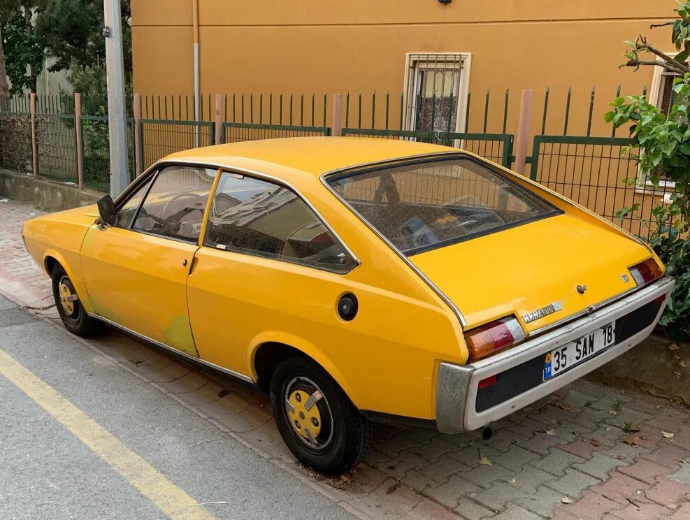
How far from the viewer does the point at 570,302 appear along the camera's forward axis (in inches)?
120

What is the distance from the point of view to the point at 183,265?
3.83 m

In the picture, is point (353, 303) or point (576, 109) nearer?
point (353, 303)

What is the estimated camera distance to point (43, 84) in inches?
982

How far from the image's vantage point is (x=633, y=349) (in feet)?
14.1

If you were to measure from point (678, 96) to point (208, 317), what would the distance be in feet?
10.1

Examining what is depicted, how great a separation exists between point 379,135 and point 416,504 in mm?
4093

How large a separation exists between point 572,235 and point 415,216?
0.90 meters

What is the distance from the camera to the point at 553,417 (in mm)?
3986

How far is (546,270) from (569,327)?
29cm

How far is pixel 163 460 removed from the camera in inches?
141

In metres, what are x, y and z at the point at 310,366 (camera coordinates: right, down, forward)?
(-0.17, 0.52, 3.26)

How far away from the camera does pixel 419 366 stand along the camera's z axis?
277 cm

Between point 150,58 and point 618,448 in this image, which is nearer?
point 618,448

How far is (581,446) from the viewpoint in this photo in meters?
3.66

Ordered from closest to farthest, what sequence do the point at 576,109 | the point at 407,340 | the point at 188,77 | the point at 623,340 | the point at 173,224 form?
the point at 407,340 < the point at 623,340 < the point at 173,224 < the point at 576,109 < the point at 188,77

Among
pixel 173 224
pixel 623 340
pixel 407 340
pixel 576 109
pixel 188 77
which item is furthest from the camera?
pixel 188 77

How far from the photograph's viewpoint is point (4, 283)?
22.5 ft

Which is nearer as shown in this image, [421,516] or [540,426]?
[421,516]

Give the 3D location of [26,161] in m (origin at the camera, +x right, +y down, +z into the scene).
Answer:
(-5.90, -1.83, 12.45)

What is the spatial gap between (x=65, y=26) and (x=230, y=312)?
1816 centimetres

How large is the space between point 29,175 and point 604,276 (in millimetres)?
11482

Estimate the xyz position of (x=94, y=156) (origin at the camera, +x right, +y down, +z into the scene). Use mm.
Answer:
(-3995, -1646, 10719)
